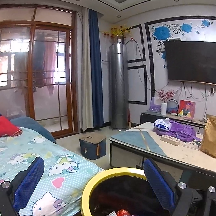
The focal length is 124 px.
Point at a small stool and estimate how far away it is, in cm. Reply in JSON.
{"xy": [93, 145], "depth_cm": 138.1}
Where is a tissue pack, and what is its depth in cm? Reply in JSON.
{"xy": [162, 123], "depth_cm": 95.6}
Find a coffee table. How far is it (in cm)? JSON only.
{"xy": [185, 153], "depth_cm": 60.3}
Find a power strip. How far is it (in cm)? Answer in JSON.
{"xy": [170, 139], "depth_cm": 77.4}
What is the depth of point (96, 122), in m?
2.385
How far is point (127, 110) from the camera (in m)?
2.490
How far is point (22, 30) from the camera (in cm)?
138.2
